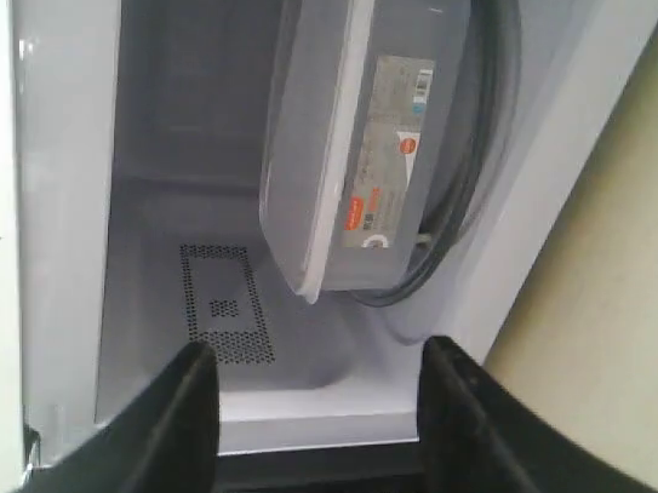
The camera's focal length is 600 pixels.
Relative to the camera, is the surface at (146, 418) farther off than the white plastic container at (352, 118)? No.
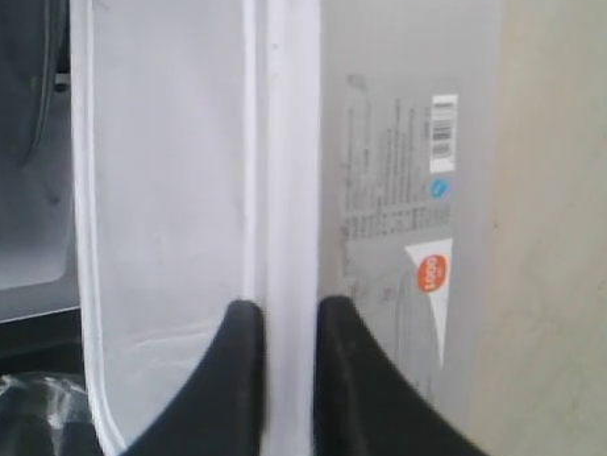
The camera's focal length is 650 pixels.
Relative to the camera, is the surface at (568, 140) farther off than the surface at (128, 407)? No.
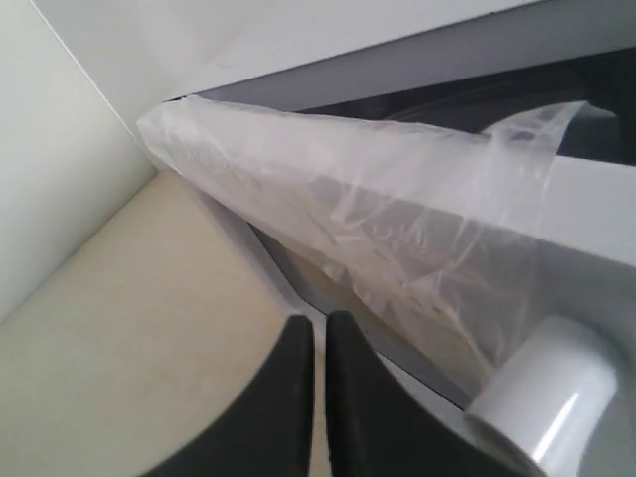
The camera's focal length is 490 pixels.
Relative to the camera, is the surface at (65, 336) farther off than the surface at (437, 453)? Yes.
